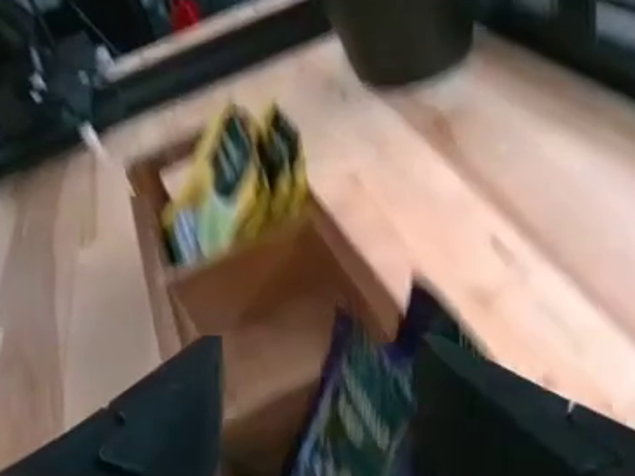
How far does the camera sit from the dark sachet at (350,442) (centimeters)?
15.0 centimeters

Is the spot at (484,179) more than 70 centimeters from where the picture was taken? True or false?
false

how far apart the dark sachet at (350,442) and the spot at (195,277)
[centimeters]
10.9 centimeters

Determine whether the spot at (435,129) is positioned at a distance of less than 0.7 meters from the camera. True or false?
true

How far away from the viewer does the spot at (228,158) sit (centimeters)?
24.2 centimeters

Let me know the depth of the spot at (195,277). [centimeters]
23.3 centimeters

